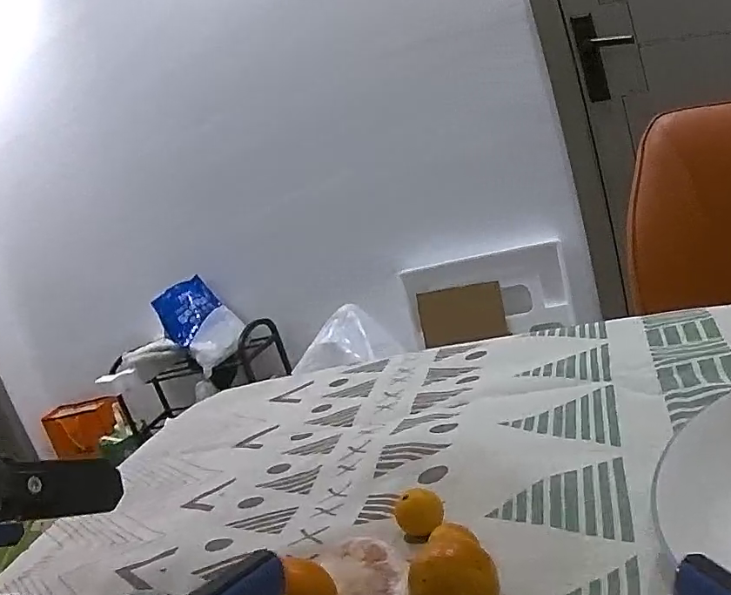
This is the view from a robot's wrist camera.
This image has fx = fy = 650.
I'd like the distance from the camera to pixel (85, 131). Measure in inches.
roughly 85.0 in
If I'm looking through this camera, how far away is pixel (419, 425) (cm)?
roughly 42.8 cm
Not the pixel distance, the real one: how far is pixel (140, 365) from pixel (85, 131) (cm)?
roughly 86.7 cm
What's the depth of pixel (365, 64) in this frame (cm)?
roughly 174.9 cm
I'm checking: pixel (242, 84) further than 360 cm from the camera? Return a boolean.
false
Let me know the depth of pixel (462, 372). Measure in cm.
roughly 51.1 cm
